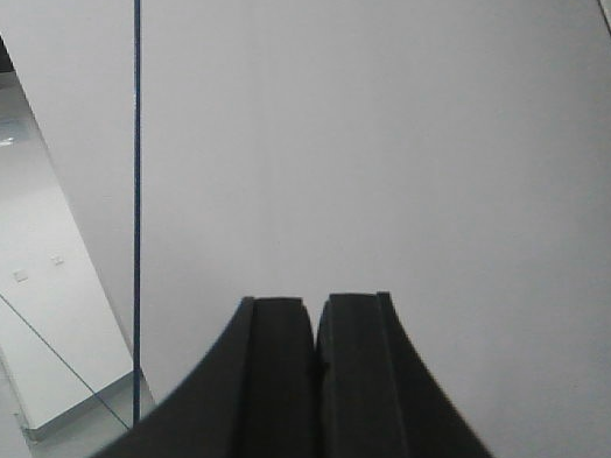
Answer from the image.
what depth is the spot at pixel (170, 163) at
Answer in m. The spot at pixel (170, 163) is at a depth of 0.600 m.
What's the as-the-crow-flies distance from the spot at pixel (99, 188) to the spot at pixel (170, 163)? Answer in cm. Straight-line distance, the spot at pixel (99, 188) to the spot at pixel (170, 163): 13.6 cm.
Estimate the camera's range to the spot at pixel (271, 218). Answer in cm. Measured from the camera, the spot at pixel (271, 218) is 51.6 cm away.
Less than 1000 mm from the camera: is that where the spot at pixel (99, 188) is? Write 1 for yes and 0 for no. 1
